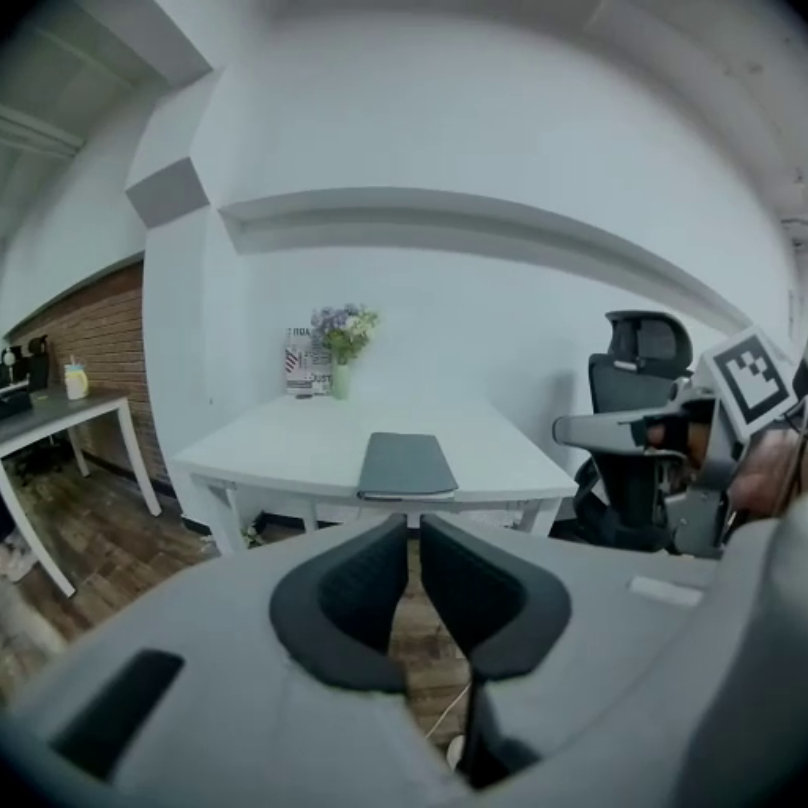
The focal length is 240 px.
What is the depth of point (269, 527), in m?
1.059
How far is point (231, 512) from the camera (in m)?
0.471
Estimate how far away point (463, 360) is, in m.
0.914
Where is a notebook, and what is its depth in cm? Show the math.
Pixel: (403, 467)
Edges: (363, 466), (447, 466)
Apparent span = 447 - 363 = 84 px
Actual span ≈ 15.1 cm
Distance from the camera = focal length × actual span / apparent span = 240 × 15.1 / 84 = 43.1 cm
